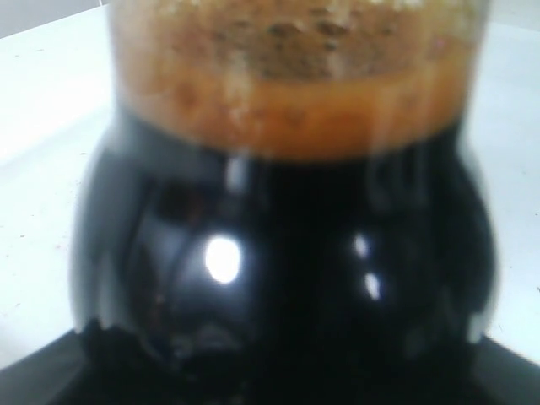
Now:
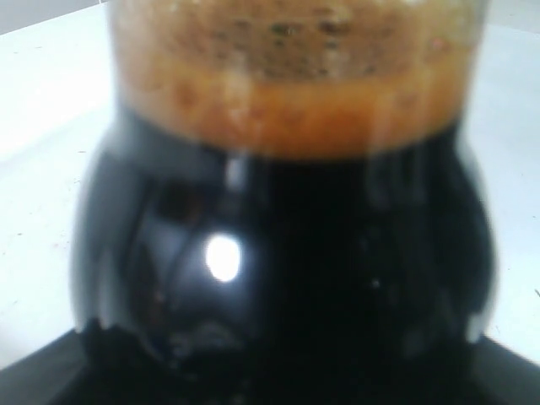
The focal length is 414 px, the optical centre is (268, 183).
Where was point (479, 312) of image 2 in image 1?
[481, 312]
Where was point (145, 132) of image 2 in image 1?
[145, 133]
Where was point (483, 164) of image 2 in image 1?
[484, 163]
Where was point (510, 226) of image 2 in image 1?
[511, 224]
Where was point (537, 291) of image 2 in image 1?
[538, 288]
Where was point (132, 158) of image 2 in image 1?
[132, 159]
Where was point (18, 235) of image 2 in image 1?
[20, 237]
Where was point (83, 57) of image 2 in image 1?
[83, 60]
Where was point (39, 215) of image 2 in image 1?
[40, 217]
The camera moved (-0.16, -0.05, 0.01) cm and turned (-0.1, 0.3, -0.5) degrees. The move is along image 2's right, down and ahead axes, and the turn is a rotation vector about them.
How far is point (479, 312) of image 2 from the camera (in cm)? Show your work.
In image 1: (481, 312)
Lens distortion: small
With the camera's turn undone = (481, 312) rotated by (0.1, -0.3, 0.5) degrees = (477, 313)
Disparity in x = 477 - 479 = -2 px, too small to triangulate
Depth by eye ≈ 24.3 cm
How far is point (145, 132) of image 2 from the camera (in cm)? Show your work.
In image 1: (145, 133)
Lens distortion: small
With the camera's turn undone = (145, 133) rotated by (0.1, -0.3, 0.5) degrees = (143, 131)
Disparity in x = 143 - 145 = -2 px, too small to triangulate
Depth by eye ≈ 36.3 cm
